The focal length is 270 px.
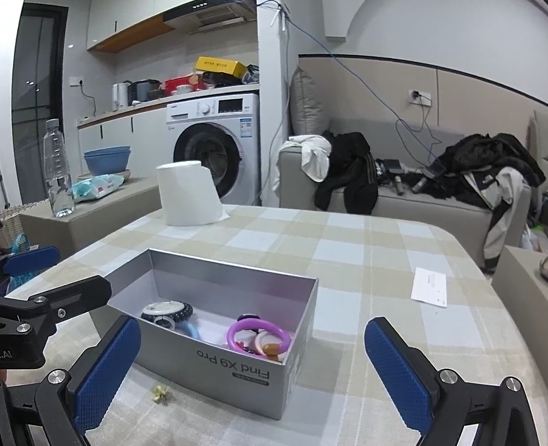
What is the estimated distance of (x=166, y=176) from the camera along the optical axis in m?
0.488

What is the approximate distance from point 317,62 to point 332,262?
1.789 m

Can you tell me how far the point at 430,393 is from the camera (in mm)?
56

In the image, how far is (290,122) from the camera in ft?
4.897

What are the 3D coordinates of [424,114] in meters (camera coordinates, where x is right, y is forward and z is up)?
(1.051, 1.552, 0.760)

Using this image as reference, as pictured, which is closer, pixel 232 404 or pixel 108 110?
pixel 232 404

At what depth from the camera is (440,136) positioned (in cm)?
149.6

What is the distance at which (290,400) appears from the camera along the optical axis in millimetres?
167

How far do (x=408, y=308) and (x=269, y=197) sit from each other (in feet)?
4.231

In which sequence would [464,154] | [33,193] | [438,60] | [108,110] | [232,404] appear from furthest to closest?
[108,110] > [33,193] > [438,60] > [464,154] > [232,404]

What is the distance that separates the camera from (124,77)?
2.118m

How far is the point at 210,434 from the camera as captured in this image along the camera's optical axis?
135 mm

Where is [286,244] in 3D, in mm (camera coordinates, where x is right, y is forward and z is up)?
(20, 436, -35)

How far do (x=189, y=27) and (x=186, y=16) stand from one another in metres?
0.244

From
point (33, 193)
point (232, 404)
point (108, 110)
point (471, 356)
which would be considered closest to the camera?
point (232, 404)

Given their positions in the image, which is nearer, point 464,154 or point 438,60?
point 464,154

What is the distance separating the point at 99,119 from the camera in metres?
1.777

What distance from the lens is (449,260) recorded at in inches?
14.64

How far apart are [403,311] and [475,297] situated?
12.4 cm

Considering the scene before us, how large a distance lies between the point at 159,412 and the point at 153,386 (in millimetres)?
27

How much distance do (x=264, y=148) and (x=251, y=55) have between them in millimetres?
939

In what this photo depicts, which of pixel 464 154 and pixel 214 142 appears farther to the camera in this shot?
pixel 214 142

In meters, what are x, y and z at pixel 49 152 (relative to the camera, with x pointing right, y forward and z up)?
(-0.478, 0.416, 0.163)
